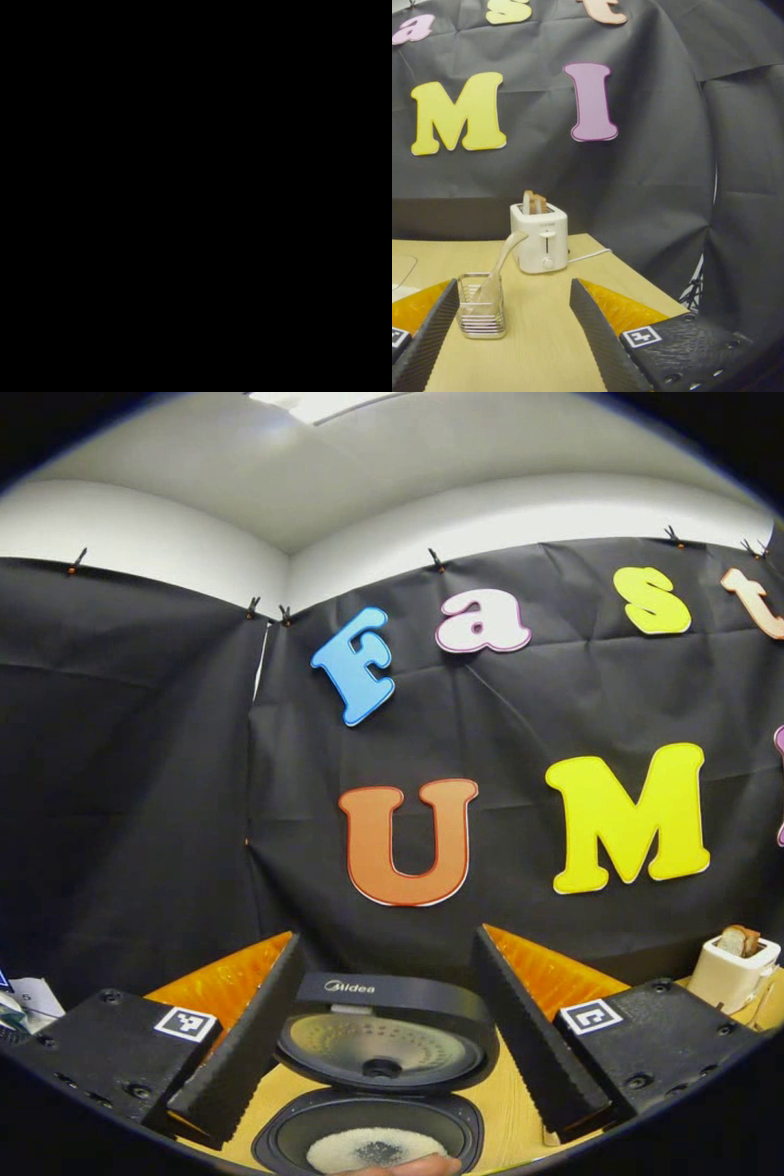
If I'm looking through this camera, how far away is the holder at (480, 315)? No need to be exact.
Approx. 26 centimetres
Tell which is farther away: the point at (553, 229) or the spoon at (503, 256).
The point at (553, 229)
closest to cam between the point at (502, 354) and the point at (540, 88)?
The point at (502, 354)
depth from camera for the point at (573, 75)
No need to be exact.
Approx. 69 centimetres
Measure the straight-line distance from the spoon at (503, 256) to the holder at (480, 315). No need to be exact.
Approx. 12 centimetres
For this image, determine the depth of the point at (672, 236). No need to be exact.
Approx. 79 centimetres
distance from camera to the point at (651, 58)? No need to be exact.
Approx. 72 centimetres
